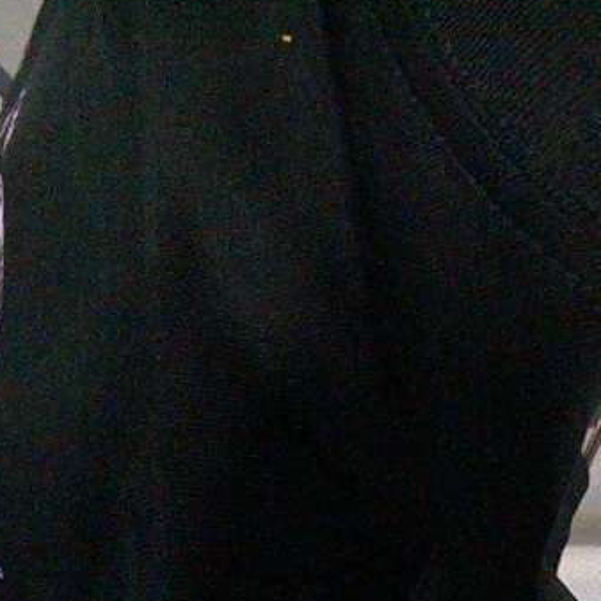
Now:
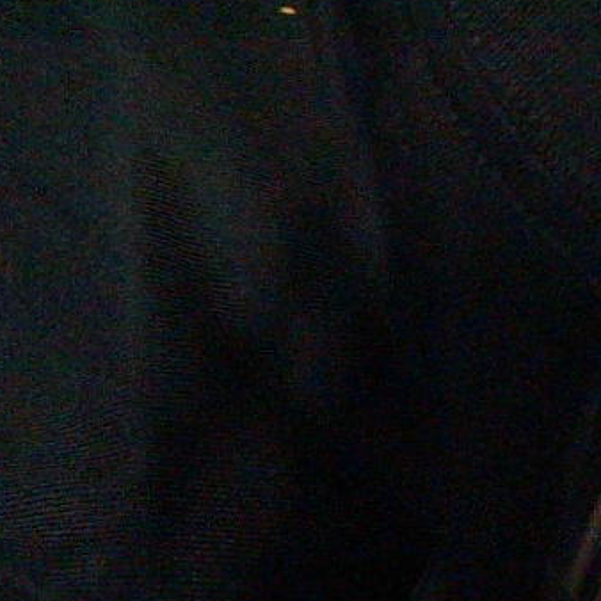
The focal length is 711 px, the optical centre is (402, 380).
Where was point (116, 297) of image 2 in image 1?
moved
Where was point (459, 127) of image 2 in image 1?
moved
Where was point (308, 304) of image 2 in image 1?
moved
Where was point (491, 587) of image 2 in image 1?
on the gripper
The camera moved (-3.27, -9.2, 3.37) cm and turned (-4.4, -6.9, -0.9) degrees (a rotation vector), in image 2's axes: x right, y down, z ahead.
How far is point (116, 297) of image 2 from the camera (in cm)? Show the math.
Match in image 1: it moved, so can't triangulate
Depth by eye ≈ 10.4 cm
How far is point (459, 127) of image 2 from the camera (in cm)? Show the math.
Match in image 1: it moved, so can't triangulate
Depth by eye ≈ 7.6 cm
